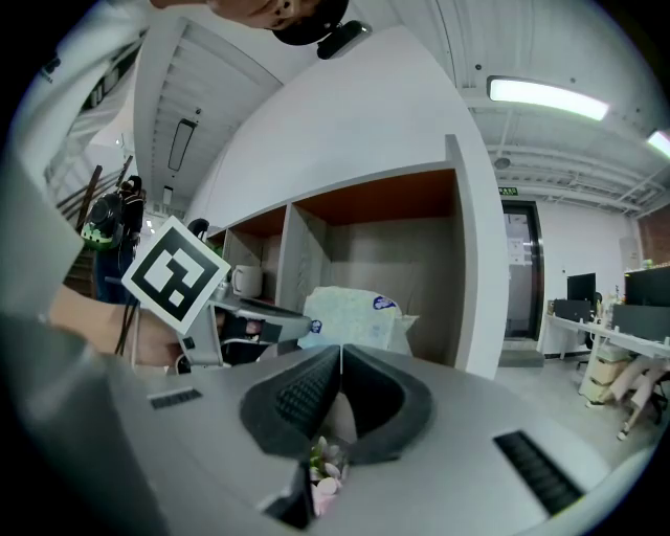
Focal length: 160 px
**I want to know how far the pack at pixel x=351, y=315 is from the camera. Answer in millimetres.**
I'd estimate 181 mm.

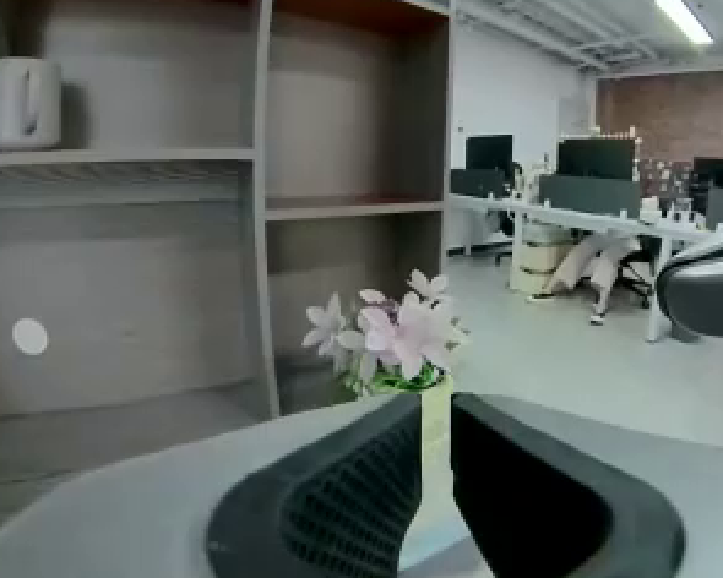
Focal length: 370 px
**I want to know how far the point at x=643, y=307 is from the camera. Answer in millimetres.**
I'd estimate 2376 mm.

